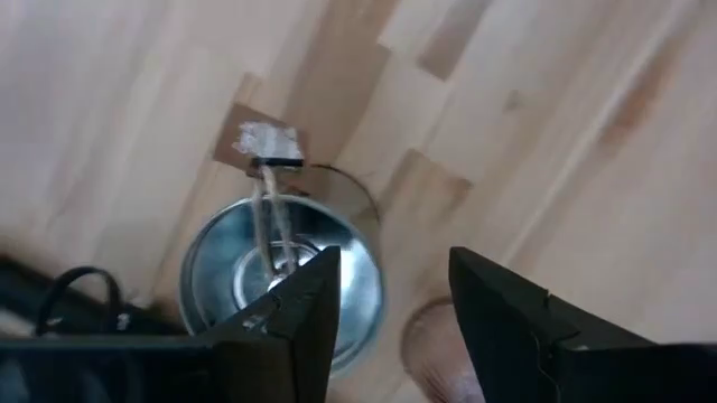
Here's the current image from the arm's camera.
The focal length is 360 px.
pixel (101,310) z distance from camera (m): 0.22
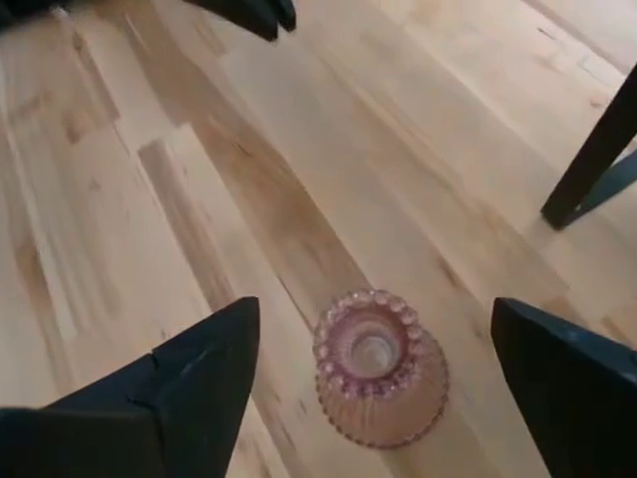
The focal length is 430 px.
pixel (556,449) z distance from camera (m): 0.08
